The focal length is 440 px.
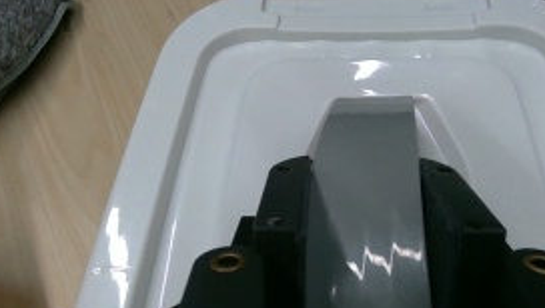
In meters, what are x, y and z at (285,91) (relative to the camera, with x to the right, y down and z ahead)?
(0.005, -0.023, 0.161)

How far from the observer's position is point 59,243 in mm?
279

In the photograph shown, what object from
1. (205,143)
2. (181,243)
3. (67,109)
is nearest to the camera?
(181,243)

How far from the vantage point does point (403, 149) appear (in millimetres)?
90

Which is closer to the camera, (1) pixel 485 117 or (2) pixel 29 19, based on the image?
(1) pixel 485 117

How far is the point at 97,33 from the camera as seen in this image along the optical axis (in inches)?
14.91

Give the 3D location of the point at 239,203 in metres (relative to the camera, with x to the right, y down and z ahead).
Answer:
(-0.009, 0.015, 0.130)

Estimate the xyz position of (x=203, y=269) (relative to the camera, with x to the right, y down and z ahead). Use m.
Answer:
(-0.010, 0.018, 0.068)

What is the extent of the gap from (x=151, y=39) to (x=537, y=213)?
326mm

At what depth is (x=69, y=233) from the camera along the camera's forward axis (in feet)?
0.923

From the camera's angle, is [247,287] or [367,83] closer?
[247,287]

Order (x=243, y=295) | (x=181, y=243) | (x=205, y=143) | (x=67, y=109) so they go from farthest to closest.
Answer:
(x=67, y=109)
(x=205, y=143)
(x=181, y=243)
(x=243, y=295)

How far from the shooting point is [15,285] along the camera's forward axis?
0.875ft

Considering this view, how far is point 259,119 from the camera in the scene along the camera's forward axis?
150 millimetres

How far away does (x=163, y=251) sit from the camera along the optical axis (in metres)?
0.121

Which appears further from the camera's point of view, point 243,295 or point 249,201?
point 249,201

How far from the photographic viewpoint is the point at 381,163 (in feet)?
0.290

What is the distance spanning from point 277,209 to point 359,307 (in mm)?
22

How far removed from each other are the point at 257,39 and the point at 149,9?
0.811 ft

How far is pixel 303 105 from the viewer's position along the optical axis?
15.4 cm

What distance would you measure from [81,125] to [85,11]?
12.5 cm

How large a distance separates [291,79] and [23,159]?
235 millimetres
